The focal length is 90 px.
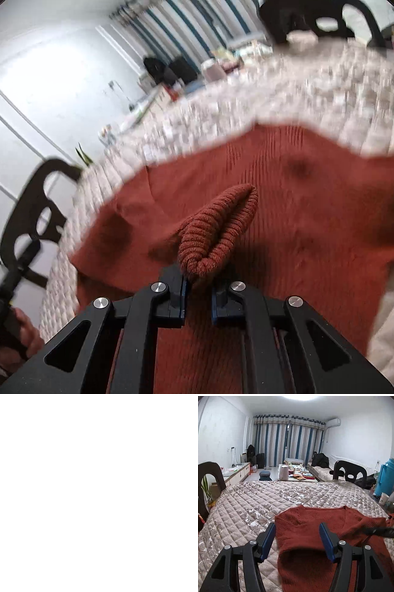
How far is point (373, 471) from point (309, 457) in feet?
10.082

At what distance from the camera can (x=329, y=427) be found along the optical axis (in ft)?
10.253

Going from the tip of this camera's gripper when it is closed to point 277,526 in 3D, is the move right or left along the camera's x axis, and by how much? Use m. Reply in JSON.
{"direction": "left", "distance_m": 0.049}

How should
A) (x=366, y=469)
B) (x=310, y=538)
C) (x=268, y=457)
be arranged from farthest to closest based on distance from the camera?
(x=268, y=457) → (x=366, y=469) → (x=310, y=538)

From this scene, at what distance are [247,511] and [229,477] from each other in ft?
5.210

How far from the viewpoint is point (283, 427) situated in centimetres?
323.5

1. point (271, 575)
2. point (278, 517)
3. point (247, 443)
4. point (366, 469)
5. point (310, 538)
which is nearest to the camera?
point (271, 575)

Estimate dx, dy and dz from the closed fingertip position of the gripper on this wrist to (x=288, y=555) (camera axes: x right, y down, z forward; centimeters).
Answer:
(-1.6, 7.8, 2.4)

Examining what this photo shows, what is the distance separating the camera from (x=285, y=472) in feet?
4.279

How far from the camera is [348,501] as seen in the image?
1.342ft

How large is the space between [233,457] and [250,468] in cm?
86.4

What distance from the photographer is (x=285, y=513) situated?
273mm

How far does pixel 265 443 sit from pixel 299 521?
415.0cm

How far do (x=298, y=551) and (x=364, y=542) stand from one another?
0.189 m

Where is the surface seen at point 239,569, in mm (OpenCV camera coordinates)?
(-116, 149, 113)

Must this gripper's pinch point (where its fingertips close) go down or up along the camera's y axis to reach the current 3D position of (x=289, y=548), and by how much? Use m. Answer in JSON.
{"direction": "down", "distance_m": 0.054}

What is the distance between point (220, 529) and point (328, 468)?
10.416 ft

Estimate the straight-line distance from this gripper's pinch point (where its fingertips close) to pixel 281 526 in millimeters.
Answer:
111

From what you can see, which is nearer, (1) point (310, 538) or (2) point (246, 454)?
(1) point (310, 538)

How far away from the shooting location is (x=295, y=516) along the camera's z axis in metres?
0.268

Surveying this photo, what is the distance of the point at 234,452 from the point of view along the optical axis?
196.5 centimetres

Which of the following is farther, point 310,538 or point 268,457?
point 268,457

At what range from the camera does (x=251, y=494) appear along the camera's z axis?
0.375 metres

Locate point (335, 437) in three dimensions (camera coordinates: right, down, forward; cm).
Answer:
(151.7, -222.0, 286.3)

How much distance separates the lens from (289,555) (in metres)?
0.153

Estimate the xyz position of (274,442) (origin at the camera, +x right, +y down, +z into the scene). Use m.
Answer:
(-0.915, -2.239, 3.512)

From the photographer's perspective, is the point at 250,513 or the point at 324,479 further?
the point at 324,479
